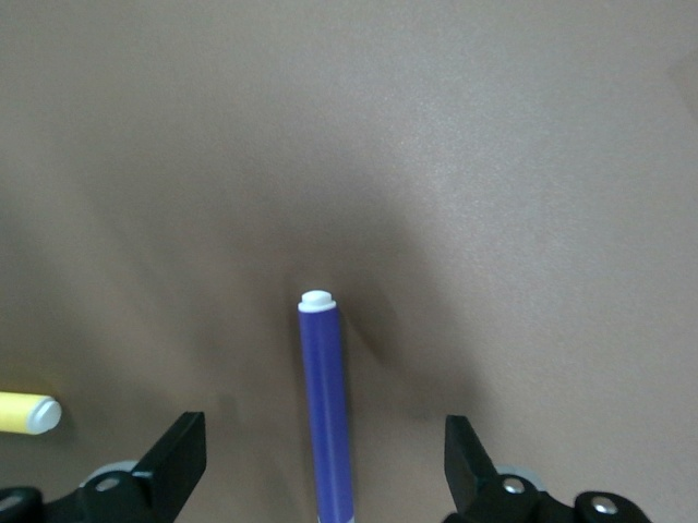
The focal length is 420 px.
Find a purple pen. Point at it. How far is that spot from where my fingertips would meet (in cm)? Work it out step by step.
Where the fingertips would meet: at (325, 425), depth ≈ 16.4 cm
Purple pen: at (319, 315), depth ≈ 16.2 cm
Ahead = object depth - fingertip depth = 16.2 - 16.4 = -0.2 cm
Right of the fingertips ≈ -0.2 cm
Down from the fingertips ≈ -4.3 cm
Straight-line distance = sqrt(ahead^2 + right^2 + down^2) = sqrt((-0.2)^2 + (-0.2)^2 + (-4.3)^2) = 4.3 cm
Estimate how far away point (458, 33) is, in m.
0.152
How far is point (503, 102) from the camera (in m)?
0.154
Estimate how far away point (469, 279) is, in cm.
16.4
